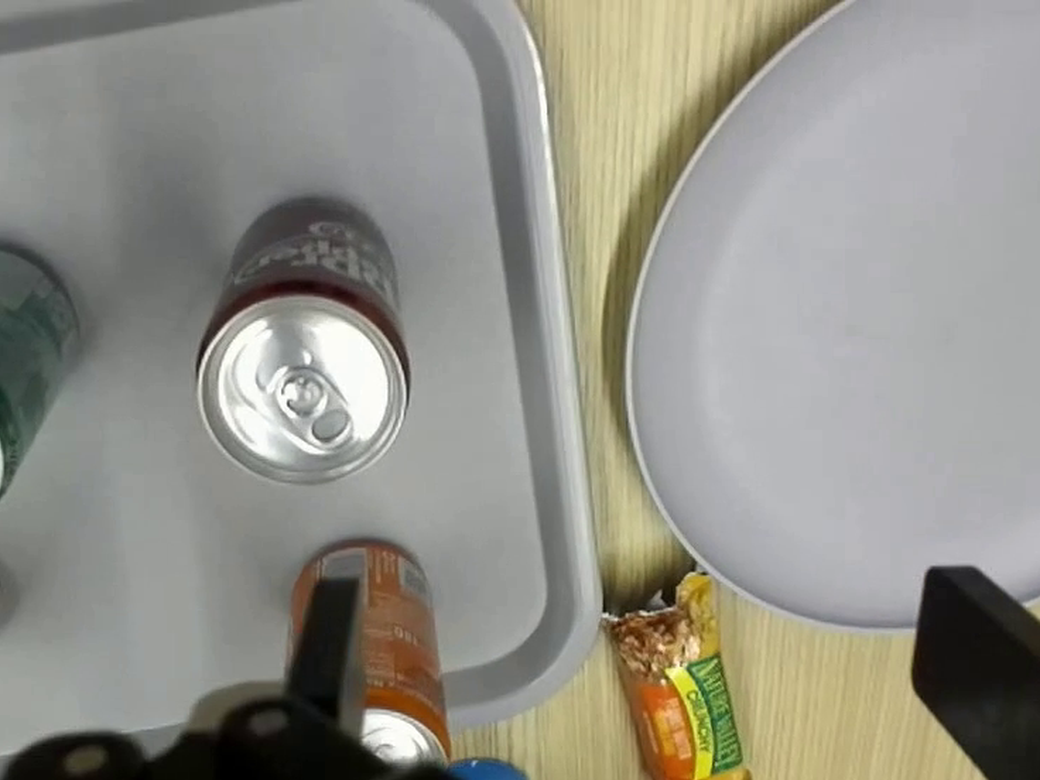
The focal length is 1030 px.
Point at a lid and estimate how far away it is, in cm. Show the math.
Position in the image: (303, 372)
Edges: (198, 388), (407, 388)
Size in pixels = 407 − 198 = 209 px
True size ≈ 5.4 cm
Distance from the camera = focal length × true size ÷ size in pixels = 1030 × 5.4 ÷ 209 = 26.6 cm
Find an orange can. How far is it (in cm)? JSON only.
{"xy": [403, 732], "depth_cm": 32.5}
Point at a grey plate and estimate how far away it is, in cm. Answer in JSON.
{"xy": [987, 266], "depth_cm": 38.2}
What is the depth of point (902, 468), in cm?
42.0
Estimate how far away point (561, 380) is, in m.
0.37
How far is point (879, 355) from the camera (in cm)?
39.5
